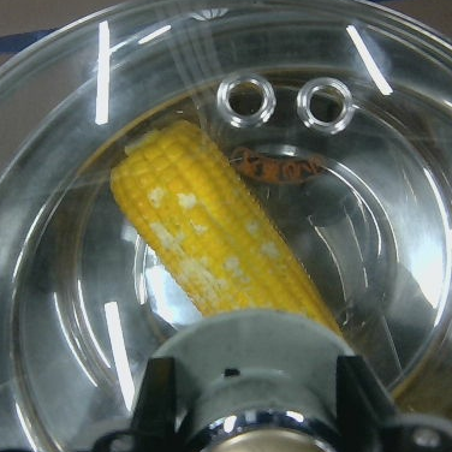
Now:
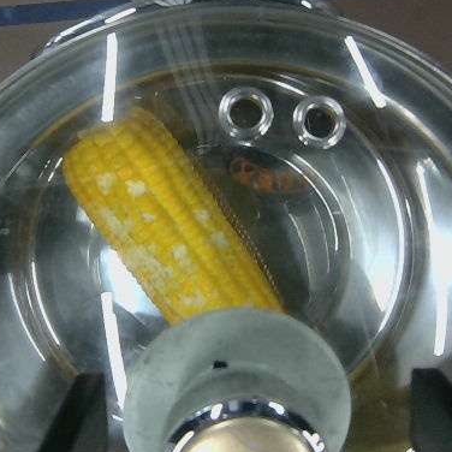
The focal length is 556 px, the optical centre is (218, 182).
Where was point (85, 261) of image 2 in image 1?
[131, 276]
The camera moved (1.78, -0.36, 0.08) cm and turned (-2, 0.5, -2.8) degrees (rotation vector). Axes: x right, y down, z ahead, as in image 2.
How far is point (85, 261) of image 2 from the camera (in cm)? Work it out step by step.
Same point in image 1: (131, 276)
Lens distortion: small
Without the rotation = (131, 276) rotated by (2, -0.5, 2.8) degrees = (122, 252)
Shift in x = 122 - 85 = 37 px
Pixels from centre = 122 - 218 = -96 px
Depth = (focal length * move right - pixels from centre * move ahead) / shift = (556 * 1.78 - (-96) * 0.08) / 37 = (989.68 - (-7.68)) / 37 = 997.36 / 37 = 27.0 cm
